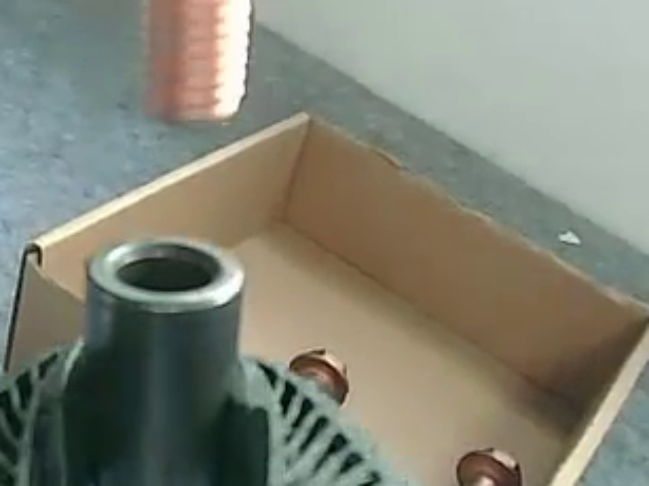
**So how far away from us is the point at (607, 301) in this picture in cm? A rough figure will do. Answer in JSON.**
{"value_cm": 34}

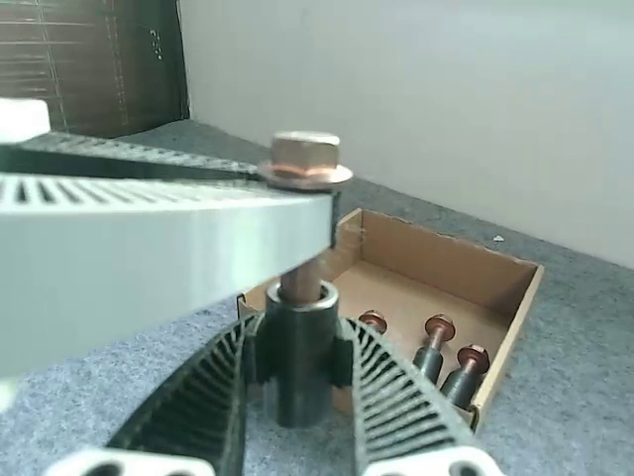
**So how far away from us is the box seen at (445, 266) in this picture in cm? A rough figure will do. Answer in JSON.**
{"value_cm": 36}

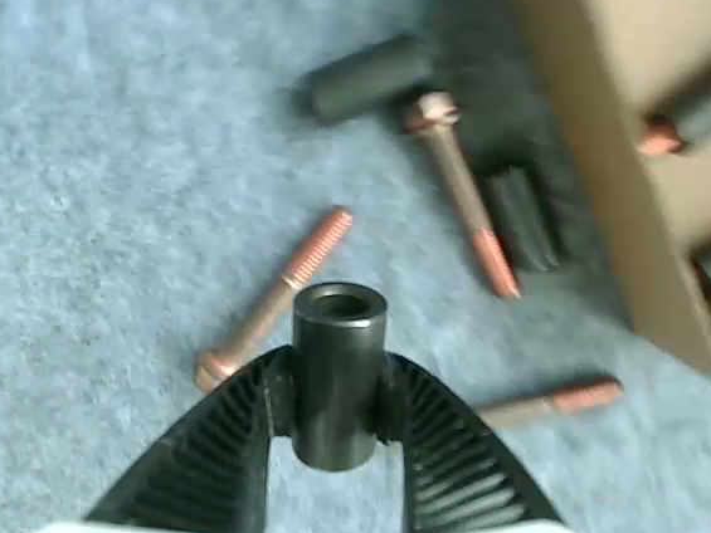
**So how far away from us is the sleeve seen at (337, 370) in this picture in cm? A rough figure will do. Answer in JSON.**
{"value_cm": 11}

